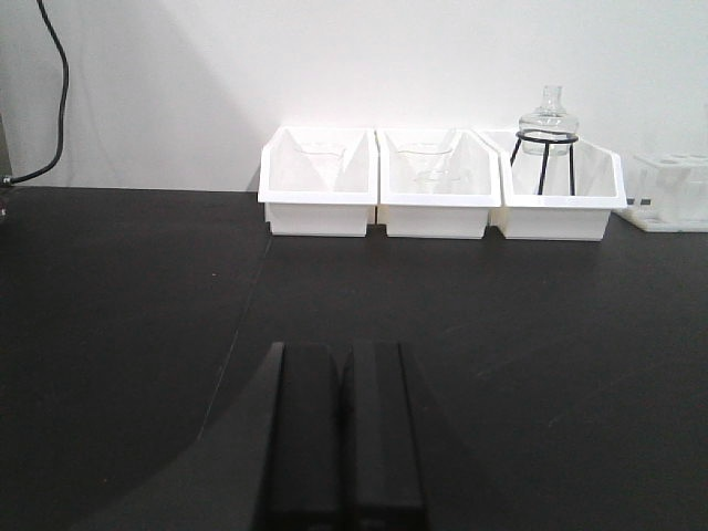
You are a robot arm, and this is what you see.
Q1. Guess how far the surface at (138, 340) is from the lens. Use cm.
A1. 47 cm

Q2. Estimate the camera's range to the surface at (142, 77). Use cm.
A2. 83 cm

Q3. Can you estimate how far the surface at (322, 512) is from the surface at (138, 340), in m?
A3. 0.43 m

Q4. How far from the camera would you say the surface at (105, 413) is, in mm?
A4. 383 mm

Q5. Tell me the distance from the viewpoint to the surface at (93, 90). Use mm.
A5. 831 mm

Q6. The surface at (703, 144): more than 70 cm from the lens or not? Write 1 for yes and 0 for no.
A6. 1

